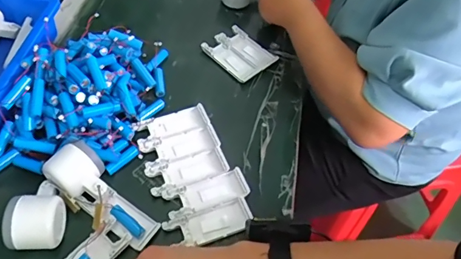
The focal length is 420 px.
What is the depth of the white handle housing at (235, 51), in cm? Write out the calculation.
Opposite edges: (201, 44), (278, 58)
True size ≈ 12.9 cm
Size in the image = √((278 − 201)² + (58 − 44)²) = 78 px
Depth = focal length × true size ÷ size in the image = 420 × 12.9 ÷ 78 = 69.5 cm
